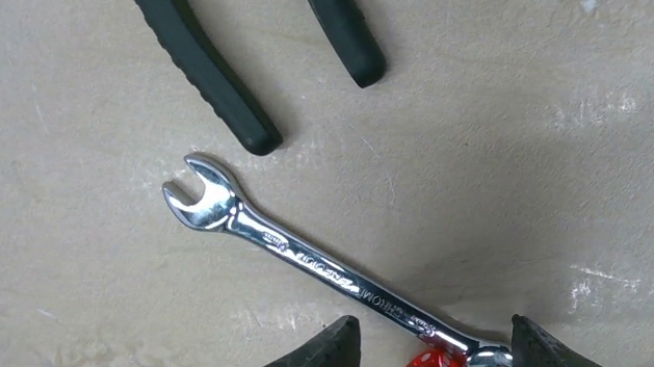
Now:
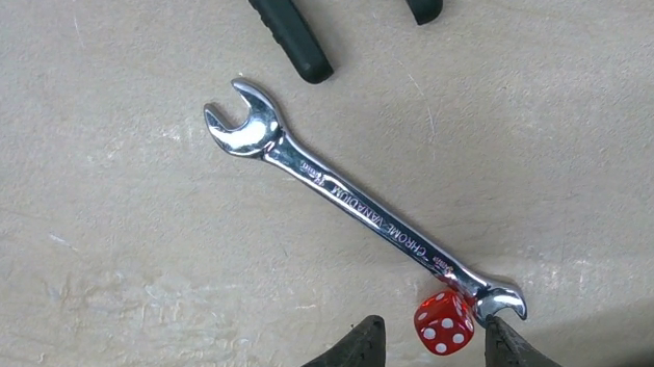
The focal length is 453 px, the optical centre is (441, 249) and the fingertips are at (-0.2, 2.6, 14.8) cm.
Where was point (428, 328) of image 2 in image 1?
out of view
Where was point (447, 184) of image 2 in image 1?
[416, 247]
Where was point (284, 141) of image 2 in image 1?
[243, 213]
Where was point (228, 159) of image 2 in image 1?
[191, 233]
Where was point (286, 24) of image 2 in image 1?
[225, 100]
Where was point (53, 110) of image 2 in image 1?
[28, 193]
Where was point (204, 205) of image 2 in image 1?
[174, 277]
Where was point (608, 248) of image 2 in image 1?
[602, 309]
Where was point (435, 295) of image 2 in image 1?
[419, 356]
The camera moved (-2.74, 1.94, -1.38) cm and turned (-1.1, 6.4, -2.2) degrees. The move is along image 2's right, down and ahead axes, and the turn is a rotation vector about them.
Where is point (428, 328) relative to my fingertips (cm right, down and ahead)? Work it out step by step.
Match in image 1: out of view, so can't triangulate
Depth: about 16.7 cm
Right of the camera = (x - centre x) * depth / focal length = (428 - 441) * 16.7 / 453 = -0.5 cm
Down from the camera = (y - centre y) * depth / focal length = (328 - 249) * 16.7 / 453 = 2.9 cm
From the fingertips = (right, down, depth) - fingertips = (-0.5, 2.9, 16.7) - (-0.2, 2.6, 14.8) = (-0.3, 0.3, 1.9) cm
Between the fingers? maybe
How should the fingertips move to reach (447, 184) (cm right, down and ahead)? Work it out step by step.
Match in image 1: (416, 247)
Lens distortion: small
With the camera's turn undone = (416, 247) rotated by (1.1, -6.4, 2.2) degrees = (365, 236)
Shift in x = 365 - 447 = -82 px
Pixels from centre = 365 - 441 = -76 px
Depth = (focal length * move right - pixels from centre * move ahead) / shift = (453 * (-2.74) - (-76) * (-1.38)) / (-82) = (-1241.22 - 104.88) / (-82) = -1346.1 / (-82) = 16.4 cm
Right of the camera = (x - centre x) * depth / focal length = (447 - 441) * 16.4 / 453 = 0.2 cm
Down from the camera = (y - centre y) * depth / focal length = (184 - 249) * 16.4 / 453 = -2.4 cm
From the fingertips = (right, down, depth) - fingertips = (0.2, -2.4, 16.4) - (-0.2, 2.6, 14.8) = (0.4, -5.0, 1.6) cm
Between the fingers? no
